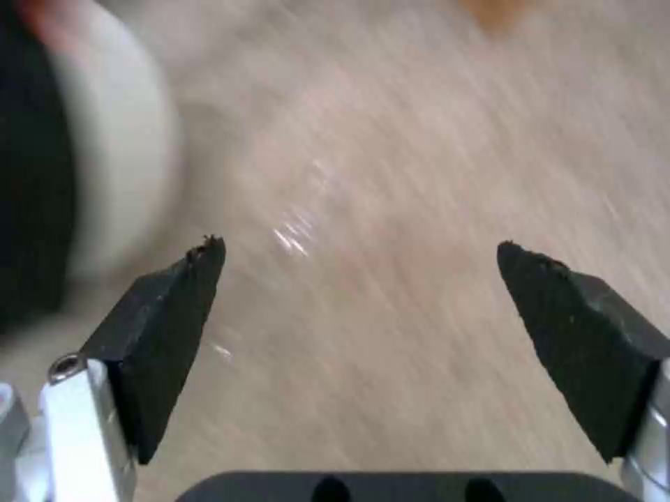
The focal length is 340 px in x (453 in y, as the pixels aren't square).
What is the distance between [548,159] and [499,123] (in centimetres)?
8.5

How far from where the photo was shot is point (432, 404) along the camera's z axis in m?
0.39

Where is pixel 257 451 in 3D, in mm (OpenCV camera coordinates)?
(-86, 162, 374)

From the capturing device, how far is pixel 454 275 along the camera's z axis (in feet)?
1.48

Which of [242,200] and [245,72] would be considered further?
[245,72]

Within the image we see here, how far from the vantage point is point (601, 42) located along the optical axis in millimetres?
620

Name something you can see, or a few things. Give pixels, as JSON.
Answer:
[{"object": "bin", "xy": [114, 160]}]

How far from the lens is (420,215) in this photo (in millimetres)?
483

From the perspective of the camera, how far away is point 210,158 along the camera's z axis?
511 mm

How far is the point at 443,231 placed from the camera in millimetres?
473

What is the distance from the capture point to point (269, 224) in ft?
1.55

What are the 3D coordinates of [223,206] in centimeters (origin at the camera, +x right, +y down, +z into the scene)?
(-15.9, -5.2, 48.2)

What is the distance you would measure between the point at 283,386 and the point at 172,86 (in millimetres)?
423

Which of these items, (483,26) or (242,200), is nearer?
(242,200)

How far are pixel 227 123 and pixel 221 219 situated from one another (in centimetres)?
13.6

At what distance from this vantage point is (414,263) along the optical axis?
45.5 centimetres

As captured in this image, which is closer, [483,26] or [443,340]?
[443,340]

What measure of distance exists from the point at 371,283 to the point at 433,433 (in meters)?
0.15
